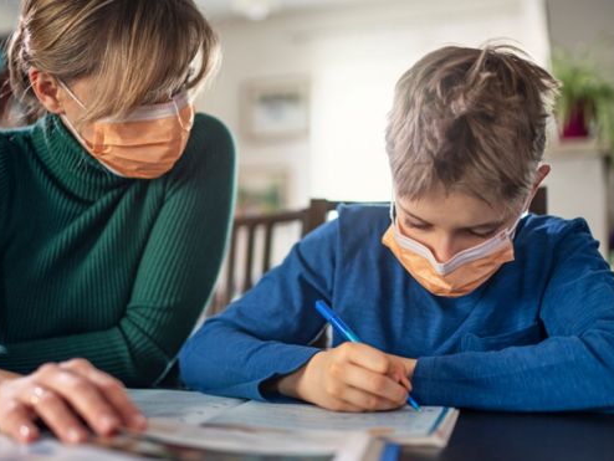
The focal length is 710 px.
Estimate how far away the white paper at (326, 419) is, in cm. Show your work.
Edges: (213, 416), (441, 424)
True span: about 20.9 cm
Span in pixels = sqrt((441 - 213)^2 + (424 - 416)^2) = 228 px
Distance = focal length * true span / span in pixels = 710 * 20.9 / 228 = 65.1 cm
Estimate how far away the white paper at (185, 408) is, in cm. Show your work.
Edges: (127, 390), (241, 403)
True span: about 11.7 cm
Span in pixels = sqrt((241 - 127)^2 + (403 - 390)^2) = 115 px
Distance = focal length * true span / span in pixels = 710 * 11.7 / 115 = 72.2 cm
